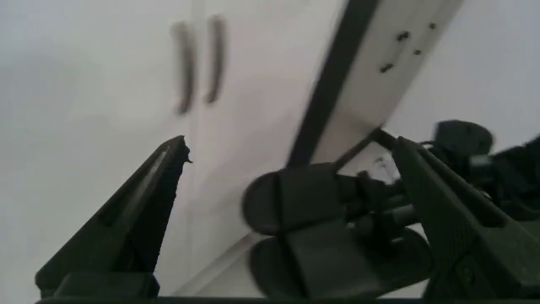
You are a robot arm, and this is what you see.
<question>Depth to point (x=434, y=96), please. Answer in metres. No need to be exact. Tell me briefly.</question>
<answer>From where the picture was taken, point (x=434, y=96) is about 1.09 m away.</answer>
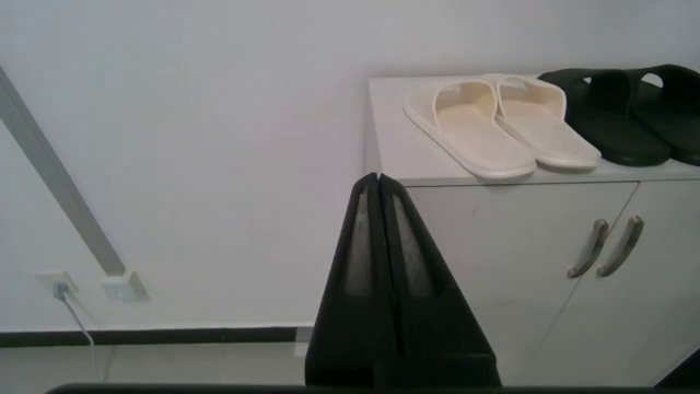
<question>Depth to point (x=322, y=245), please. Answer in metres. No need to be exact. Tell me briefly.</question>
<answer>From where the picture was taken, point (x=322, y=245) is about 0.68 m away.</answer>
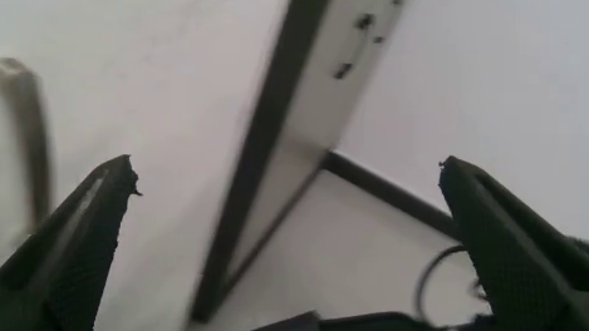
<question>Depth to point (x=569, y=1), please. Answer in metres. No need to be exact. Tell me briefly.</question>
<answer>From where the picture was taken, point (x=569, y=1) is about 0.91 m away.</answer>
